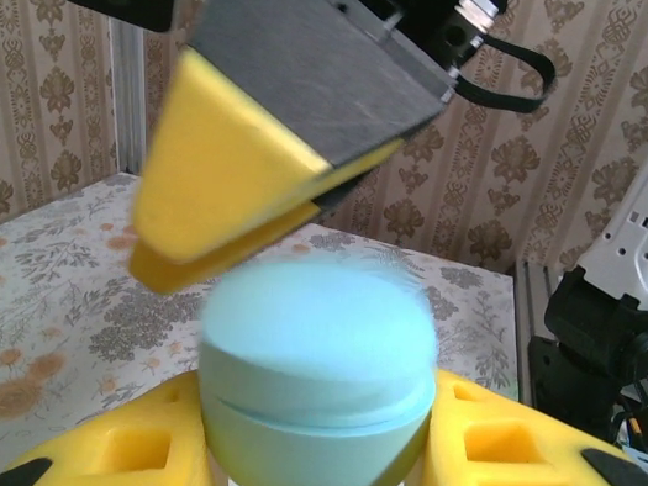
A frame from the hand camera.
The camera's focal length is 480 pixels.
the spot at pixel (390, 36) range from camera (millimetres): 112
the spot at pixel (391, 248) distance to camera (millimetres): 758
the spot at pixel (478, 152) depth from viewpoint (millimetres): 729
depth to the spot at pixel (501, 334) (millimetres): 598
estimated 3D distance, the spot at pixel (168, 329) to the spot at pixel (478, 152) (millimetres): 508
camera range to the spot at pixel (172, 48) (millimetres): 821
